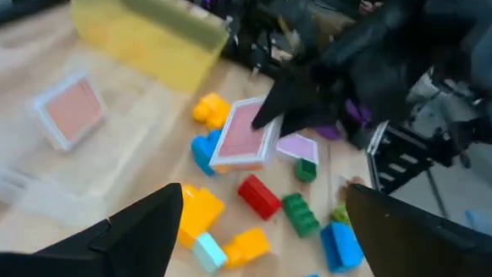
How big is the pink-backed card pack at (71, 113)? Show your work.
Physical size: about 6.8 cm
Edges: (55, 86), (85, 134)
Apparent size = sqrt((85 - 55)^2 + (134 - 86)^2) = 57 px
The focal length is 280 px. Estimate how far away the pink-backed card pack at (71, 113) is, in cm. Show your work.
Depth = focal length * physical size / apparent size = 280 * 6.8 / 57 = 33.4 cm
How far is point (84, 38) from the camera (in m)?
0.497
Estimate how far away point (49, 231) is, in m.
0.285
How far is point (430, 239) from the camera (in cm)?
6.6
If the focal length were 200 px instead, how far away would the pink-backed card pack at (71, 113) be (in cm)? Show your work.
Depth = focal length * physical size / apparent size = 200 * 6.8 / 57 = 23.9 cm
